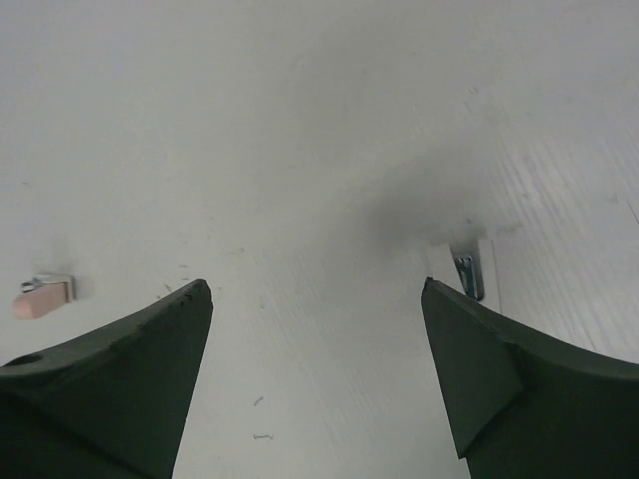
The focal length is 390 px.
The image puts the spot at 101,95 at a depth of 14.4 in.
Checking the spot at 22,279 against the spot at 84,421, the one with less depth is the spot at 84,421.
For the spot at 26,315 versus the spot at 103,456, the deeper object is the spot at 26,315.
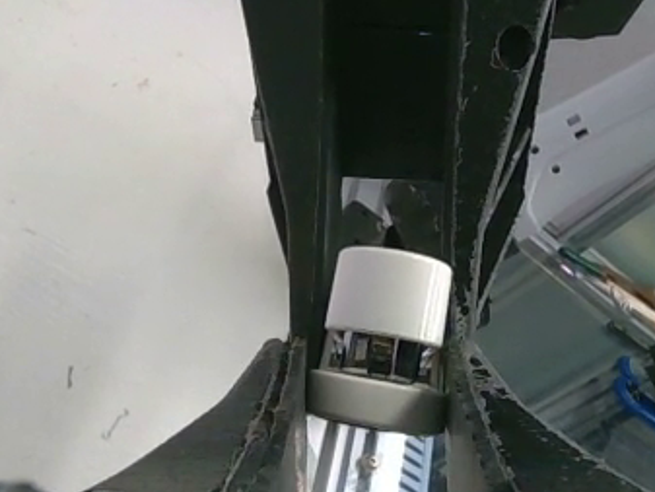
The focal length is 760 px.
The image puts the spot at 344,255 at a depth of 5.5 in.
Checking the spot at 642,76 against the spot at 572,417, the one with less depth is the spot at 642,76.
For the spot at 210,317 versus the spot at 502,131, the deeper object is the spot at 210,317.
